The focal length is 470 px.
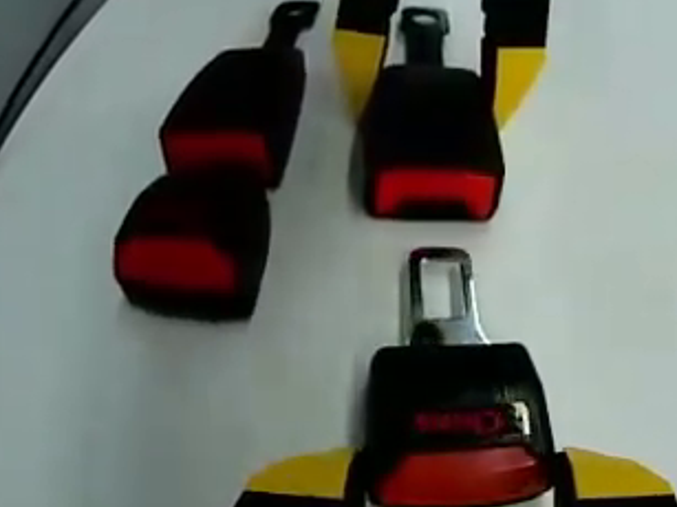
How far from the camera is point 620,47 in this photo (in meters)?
0.247

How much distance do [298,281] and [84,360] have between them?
0.301 ft

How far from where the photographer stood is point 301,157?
0.203m

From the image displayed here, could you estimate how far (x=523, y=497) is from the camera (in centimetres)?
10.3

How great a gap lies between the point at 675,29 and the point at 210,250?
0.366 m

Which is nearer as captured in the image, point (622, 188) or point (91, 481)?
point (91, 481)

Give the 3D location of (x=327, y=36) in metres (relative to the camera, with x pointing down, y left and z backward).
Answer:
(-0.126, 0.011, -0.255)

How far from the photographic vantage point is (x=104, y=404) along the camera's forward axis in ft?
0.492

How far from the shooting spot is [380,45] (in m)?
0.172

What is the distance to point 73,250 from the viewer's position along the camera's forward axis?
18.6cm

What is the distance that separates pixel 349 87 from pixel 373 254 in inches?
2.84

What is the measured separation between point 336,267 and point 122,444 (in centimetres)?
10.3

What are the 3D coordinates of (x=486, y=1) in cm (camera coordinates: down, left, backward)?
(-10.2, -5.6, -16.2)

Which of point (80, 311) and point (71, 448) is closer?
point (71, 448)

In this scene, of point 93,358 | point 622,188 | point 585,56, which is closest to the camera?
point 93,358

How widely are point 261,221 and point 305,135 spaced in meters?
0.066

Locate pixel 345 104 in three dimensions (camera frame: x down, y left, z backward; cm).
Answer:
(-7.2, -0.2, -22.1)

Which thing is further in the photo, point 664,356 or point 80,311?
point 80,311

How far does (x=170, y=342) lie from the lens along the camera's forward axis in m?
0.162

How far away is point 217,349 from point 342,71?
0.390 ft

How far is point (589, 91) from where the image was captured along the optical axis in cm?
22.1

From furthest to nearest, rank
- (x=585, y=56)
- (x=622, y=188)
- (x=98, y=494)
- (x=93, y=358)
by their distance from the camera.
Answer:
(x=585, y=56) > (x=622, y=188) > (x=93, y=358) > (x=98, y=494)

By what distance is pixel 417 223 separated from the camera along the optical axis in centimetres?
18.1
